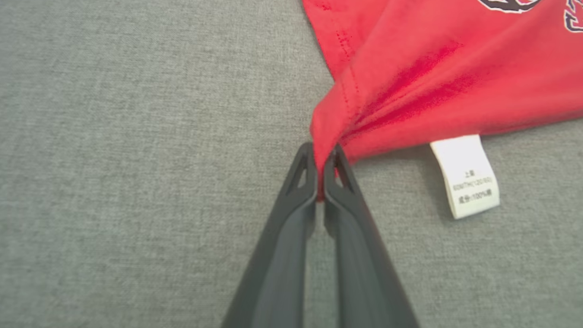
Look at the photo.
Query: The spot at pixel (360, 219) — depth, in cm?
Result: 7.4 cm.
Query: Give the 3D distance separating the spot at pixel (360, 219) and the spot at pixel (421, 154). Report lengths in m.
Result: 0.075 m.
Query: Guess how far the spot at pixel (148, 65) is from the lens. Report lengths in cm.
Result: 14.0 cm.
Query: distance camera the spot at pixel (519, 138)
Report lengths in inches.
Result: 5.5 in.
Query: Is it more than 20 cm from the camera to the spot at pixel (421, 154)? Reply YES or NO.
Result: NO.
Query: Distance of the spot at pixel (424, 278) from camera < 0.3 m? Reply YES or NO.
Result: YES.
